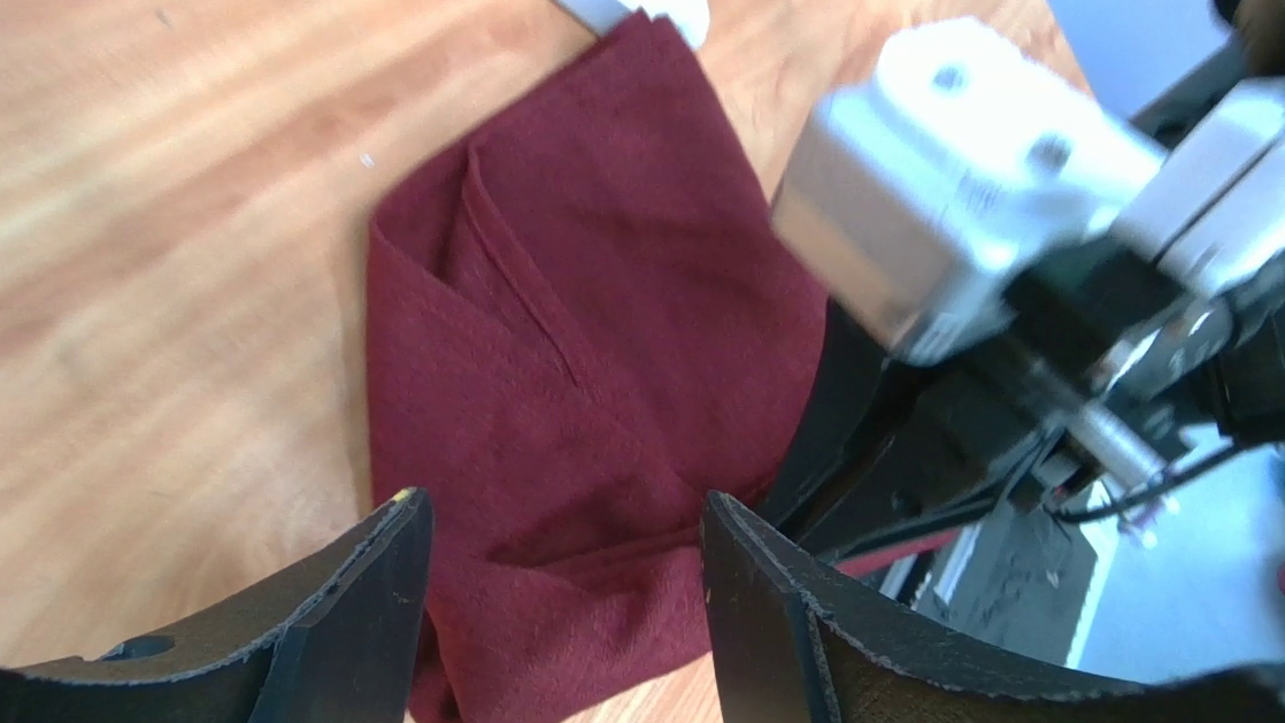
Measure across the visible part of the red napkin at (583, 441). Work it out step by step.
Physical span ≈ 18.6 cm
Opposite edges: (430, 161), (701, 655)
Span in pixels = √((701 - 430)² + (655 - 161)²) = 563 px
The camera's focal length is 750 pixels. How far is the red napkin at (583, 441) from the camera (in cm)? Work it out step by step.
Distance from the camera = focal length × physical span / span in pixels = 750 × 18.6 / 563 = 24.8 cm
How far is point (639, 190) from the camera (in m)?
0.288
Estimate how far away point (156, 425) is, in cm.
19.2
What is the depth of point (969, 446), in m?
0.155
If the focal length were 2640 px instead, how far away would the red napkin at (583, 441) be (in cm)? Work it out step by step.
Distance from the camera = focal length × physical span / span in pixels = 2640 × 18.6 / 563 = 87.2 cm
